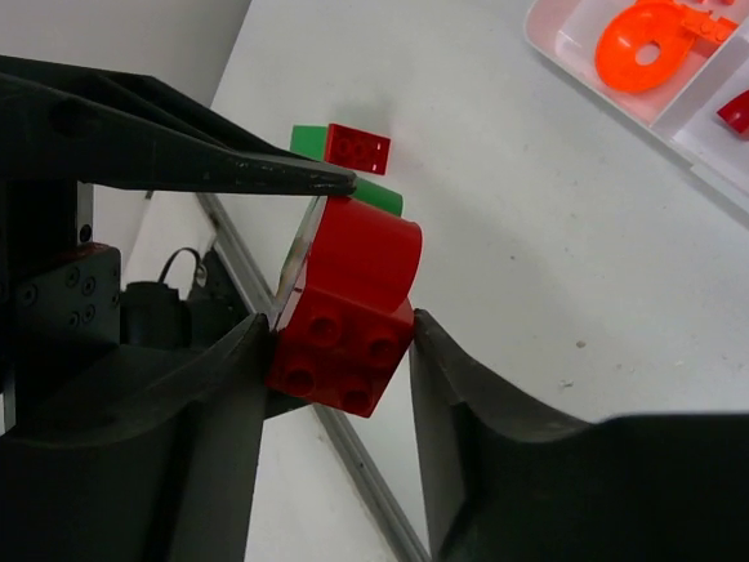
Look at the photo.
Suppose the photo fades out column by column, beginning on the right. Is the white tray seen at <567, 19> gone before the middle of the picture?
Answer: Yes
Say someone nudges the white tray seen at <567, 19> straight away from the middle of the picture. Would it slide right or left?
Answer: Right
